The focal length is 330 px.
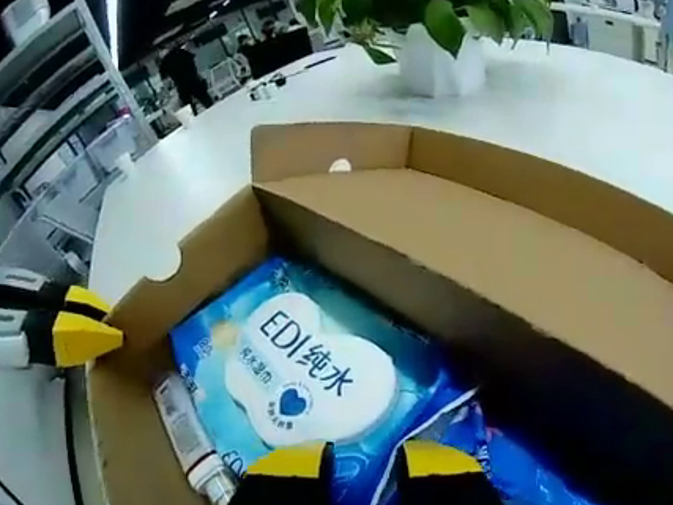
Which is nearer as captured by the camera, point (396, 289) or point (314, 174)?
point (396, 289)

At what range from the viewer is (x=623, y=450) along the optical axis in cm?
6.1

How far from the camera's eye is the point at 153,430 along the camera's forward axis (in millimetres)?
158

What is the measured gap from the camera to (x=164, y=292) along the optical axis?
0.625ft

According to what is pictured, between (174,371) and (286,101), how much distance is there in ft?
2.365

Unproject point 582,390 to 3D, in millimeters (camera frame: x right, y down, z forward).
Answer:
(72, 38, 71)

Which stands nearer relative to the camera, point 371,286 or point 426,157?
point 371,286

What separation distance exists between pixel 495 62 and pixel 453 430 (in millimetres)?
711

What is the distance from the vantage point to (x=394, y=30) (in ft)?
1.266

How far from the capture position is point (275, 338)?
7.10 inches

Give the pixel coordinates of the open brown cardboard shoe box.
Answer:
(517, 261)

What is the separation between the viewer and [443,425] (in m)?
0.106

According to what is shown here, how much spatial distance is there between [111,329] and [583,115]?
1.723 feet

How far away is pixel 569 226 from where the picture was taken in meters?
0.185

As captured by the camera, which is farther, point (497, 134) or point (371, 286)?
point (497, 134)

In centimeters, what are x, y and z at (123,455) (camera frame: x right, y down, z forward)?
(-10.6, 9.2, 11.3)

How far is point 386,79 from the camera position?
24.63 inches

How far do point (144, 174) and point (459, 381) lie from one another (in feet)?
3.425

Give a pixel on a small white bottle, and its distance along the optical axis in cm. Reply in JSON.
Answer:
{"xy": [188, 434], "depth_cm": 15.8}
